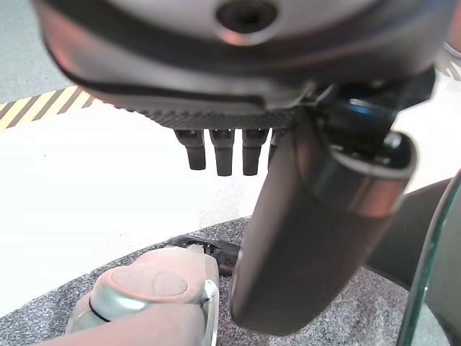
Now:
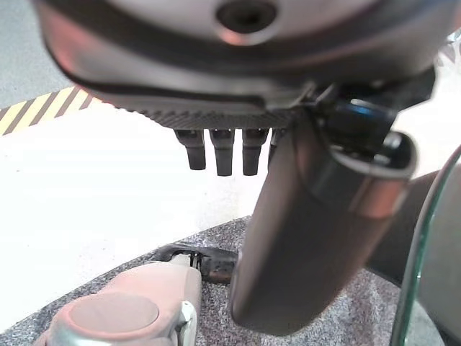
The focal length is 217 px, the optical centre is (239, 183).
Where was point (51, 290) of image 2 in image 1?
[69, 270]
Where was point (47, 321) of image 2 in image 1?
[62, 299]
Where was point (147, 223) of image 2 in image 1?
[162, 213]
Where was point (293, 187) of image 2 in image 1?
on the gripper
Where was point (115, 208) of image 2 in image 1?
[133, 197]
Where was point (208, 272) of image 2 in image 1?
[219, 264]
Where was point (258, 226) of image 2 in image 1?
on the gripper
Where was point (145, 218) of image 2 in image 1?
[161, 209]
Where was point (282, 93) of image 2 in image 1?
on the gripper
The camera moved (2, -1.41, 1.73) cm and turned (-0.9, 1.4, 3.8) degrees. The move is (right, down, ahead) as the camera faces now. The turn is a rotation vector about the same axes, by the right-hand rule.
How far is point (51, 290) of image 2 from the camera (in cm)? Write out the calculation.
Match in image 1: (69, 270)
Lens distortion: small
Corrected for the turn = (69, 270) rotated by (0.9, -1.4, -3.8) degrees = (68, 279)
Disparity in x = 68 - 51 = 17 px
Pixels from centre = 68 - 239 = -171 px
Depth = (focal length * move right - pixels from centre * move ahead) / disparity = (217 * 2 - (-171) * 1.73) / 17 = (434 - (-295.83)) / 17 = 729.83 / 17 = 42.9 cm
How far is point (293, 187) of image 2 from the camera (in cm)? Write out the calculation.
Match in image 1: it moves with the camera, so can't triangulate
Depth by eye: about 5.3 cm
